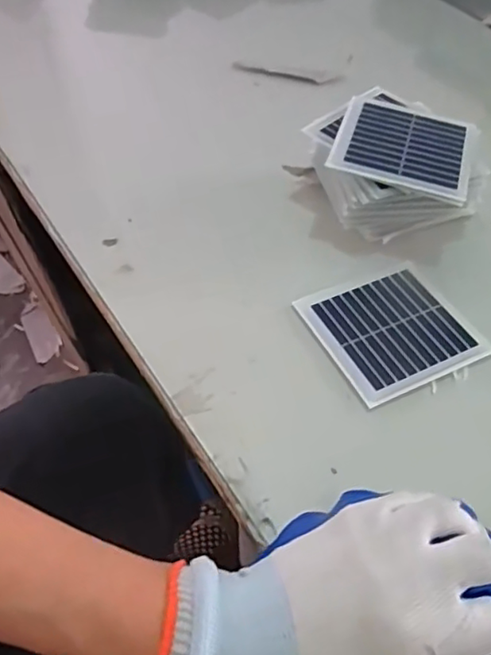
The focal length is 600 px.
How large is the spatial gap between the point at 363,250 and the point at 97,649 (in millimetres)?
306

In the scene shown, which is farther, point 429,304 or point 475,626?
point 429,304

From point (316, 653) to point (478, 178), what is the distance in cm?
32.5

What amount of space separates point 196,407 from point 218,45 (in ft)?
2.244

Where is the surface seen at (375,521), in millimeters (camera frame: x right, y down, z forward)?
(55, 82, 251)

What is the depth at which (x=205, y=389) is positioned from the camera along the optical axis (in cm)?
35.8

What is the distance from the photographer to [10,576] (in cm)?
24.7

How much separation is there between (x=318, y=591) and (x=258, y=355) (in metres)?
0.171

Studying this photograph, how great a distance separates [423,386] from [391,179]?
139 mm

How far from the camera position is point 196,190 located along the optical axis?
0.500 metres

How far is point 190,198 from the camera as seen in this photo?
1.614 feet

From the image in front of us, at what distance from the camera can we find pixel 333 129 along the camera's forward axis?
0.432m

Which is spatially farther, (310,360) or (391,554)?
(310,360)

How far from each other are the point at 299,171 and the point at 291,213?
4.4cm

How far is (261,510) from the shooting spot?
308 mm

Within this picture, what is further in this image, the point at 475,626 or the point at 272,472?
the point at 272,472

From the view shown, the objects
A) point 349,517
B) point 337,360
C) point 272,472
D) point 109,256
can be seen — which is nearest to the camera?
point 349,517

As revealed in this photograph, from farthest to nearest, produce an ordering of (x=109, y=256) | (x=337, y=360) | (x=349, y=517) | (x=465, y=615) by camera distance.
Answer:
(x=109, y=256), (x=337, y=360), (x=349, y=517), (x=465, y=615)

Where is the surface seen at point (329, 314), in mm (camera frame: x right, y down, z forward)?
(56, -8, 394)

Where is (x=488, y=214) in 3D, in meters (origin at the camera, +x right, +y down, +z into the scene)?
(0.193, -0.090, 0.465)

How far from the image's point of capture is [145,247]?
44.5 cm

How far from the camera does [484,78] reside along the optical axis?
716 mm

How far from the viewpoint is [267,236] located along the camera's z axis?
44.8cm
